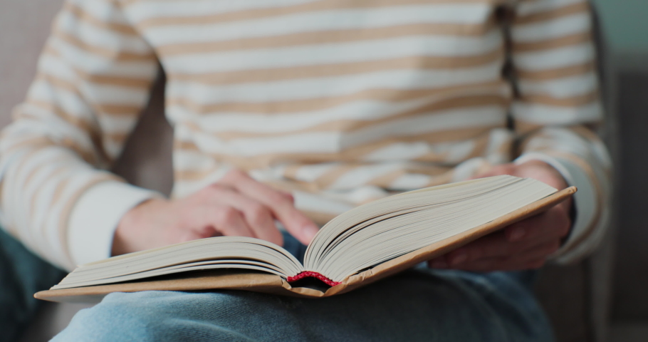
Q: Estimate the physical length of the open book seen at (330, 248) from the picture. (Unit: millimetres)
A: 290 mm.
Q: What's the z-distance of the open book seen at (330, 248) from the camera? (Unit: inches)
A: 14.5 in.
